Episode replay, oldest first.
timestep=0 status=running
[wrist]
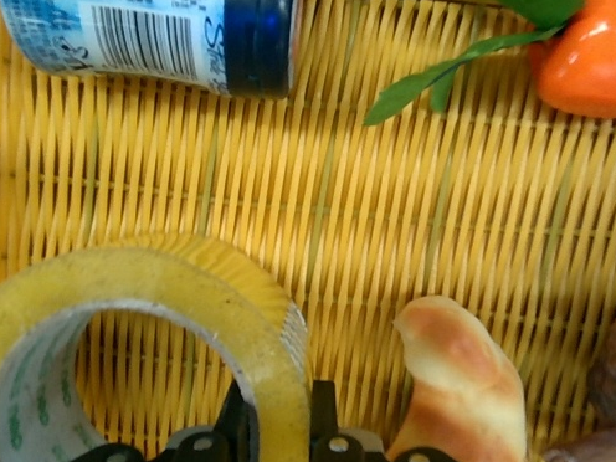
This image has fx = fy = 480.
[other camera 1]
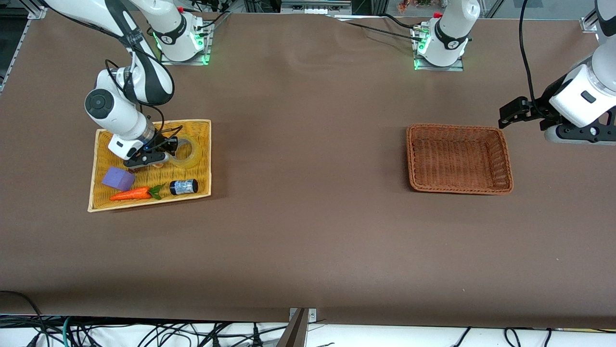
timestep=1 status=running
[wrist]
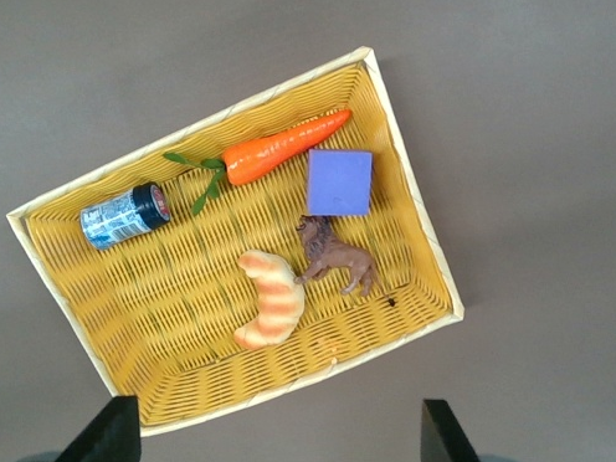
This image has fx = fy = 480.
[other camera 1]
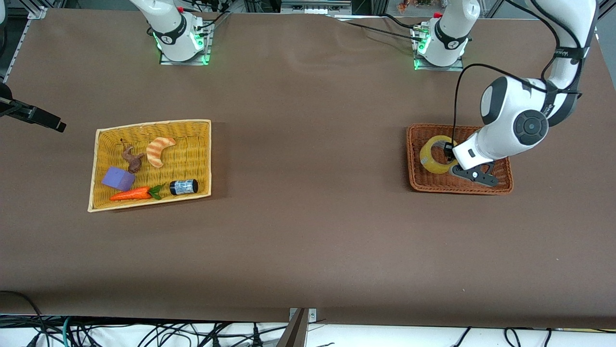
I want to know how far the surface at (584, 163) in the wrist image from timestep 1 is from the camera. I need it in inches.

20.7

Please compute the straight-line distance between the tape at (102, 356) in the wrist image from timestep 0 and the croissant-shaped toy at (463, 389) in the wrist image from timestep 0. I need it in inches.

5.6

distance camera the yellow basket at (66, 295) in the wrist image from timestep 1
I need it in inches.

19.8

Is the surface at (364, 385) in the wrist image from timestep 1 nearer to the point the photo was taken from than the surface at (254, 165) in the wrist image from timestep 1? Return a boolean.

false

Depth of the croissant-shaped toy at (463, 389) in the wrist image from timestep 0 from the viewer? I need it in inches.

6.3

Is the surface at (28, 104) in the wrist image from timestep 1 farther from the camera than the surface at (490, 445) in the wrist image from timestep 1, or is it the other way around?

surface at (490, 445) in the wrist image from timestep 1

